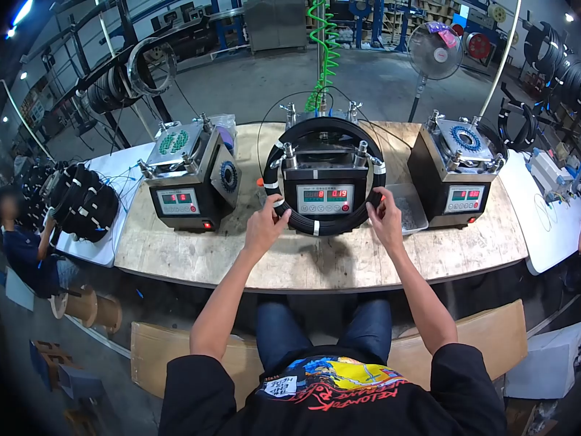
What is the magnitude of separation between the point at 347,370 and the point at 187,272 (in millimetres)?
580

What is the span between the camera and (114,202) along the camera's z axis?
87.3 cm

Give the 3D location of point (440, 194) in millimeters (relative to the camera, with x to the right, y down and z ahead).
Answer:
(434, -62, 540)

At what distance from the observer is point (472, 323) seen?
1.884ft

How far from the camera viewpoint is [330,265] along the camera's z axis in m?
0.651

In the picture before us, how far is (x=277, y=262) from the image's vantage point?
0.674 metres

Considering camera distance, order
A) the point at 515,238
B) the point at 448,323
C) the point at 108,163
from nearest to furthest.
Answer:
the point at 448,323
the point at 515,238
the point at 108,163

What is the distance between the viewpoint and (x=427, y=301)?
1.254 feet

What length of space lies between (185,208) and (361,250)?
565 millimetres

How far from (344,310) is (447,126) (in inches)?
45.28

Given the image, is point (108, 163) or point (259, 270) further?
point (108, 163)

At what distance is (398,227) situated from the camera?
0.485m

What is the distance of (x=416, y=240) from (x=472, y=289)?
1.089m

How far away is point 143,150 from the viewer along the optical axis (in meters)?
1.120

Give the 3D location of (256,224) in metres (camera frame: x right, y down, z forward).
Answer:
(-0.080, 0.016, 0.528)

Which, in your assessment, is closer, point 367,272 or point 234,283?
point 234,283

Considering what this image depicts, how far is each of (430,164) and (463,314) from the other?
1373mm

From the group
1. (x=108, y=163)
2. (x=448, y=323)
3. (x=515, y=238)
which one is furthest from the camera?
(x=108, y=163)

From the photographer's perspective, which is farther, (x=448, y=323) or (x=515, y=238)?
(x=515, y=238)

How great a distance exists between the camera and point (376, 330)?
593 millimetres

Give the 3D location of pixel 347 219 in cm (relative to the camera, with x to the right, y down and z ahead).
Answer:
(15.0, 0.5, 57.7)

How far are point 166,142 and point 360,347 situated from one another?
844 mm

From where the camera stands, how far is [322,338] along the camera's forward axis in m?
1.242
